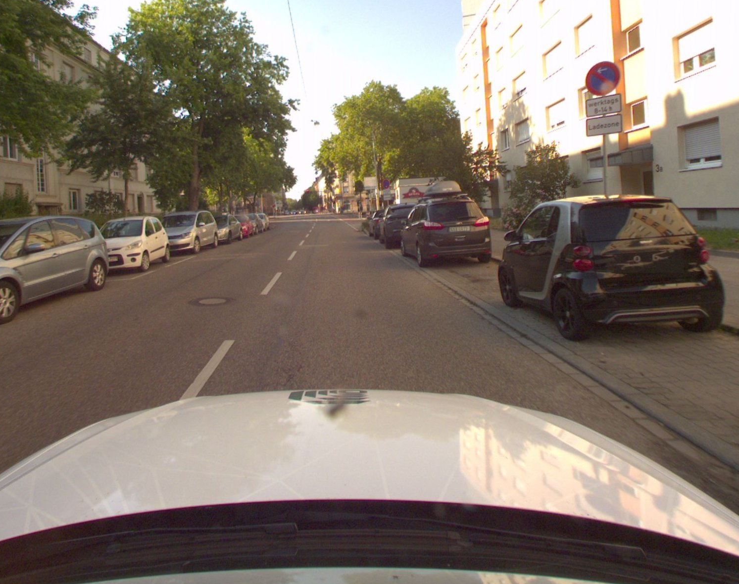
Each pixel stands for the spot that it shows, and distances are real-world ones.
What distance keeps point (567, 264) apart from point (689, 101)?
13.0 meters

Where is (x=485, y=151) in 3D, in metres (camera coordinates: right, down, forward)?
(7.60, -9.21, 31.70)

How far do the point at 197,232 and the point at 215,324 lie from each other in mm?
12462

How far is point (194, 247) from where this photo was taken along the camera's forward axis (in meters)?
17.5

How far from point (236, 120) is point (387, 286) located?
87.7 ft

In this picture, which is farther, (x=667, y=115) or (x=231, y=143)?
(x=231, y=143)

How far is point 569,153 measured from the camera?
75.3ft

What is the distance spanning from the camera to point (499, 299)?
7.94 m

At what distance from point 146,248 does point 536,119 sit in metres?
22.3

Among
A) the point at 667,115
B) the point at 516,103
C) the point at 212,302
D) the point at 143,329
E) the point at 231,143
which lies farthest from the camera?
the point at 231,143

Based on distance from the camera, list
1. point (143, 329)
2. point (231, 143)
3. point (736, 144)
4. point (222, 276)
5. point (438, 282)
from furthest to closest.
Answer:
1. point (231, 143)
2. point (736, 144)
3. point (222, 276)
4. point (438, 282)
5. point (143, 329)

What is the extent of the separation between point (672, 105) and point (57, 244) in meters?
17.6

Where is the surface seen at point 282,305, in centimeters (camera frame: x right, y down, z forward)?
(-142, 21, 774)

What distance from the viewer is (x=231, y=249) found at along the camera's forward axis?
1911 cm

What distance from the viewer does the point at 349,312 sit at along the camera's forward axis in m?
7.17

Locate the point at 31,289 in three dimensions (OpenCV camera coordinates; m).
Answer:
(-5.58, -0.01, 7.50)

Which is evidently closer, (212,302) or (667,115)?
(212,302)

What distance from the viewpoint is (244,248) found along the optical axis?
19208mm

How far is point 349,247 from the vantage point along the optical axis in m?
19.1

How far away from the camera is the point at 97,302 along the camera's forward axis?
816cm

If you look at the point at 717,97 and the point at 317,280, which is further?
the point at 717,97

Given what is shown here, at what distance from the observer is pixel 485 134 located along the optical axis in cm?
3671

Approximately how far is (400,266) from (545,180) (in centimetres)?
1270
